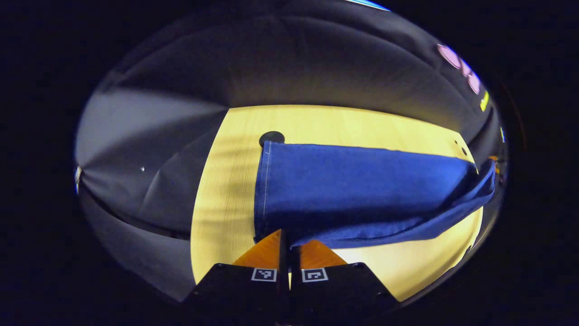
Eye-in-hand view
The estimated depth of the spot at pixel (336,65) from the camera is 19.4 cm.
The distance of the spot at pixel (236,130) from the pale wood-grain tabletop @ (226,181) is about 14.9 cm.
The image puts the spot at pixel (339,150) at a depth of 28.7 cm.
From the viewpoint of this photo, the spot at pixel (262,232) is 20.6 cm away.
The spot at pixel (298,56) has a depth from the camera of 17.8 cm.
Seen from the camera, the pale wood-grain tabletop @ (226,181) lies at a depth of 26.9 cm.
